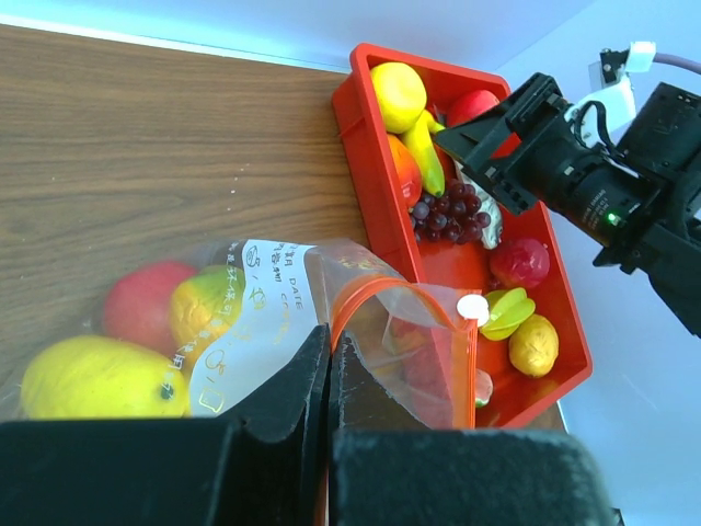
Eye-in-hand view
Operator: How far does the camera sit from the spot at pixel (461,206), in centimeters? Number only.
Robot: 50.4
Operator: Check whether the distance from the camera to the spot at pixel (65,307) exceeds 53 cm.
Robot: nope
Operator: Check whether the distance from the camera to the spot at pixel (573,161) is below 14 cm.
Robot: nope
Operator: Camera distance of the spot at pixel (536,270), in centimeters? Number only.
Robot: 55.1
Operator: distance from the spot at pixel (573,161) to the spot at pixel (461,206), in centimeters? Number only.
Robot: 16.6
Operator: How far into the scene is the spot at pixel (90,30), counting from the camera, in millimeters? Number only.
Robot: 358
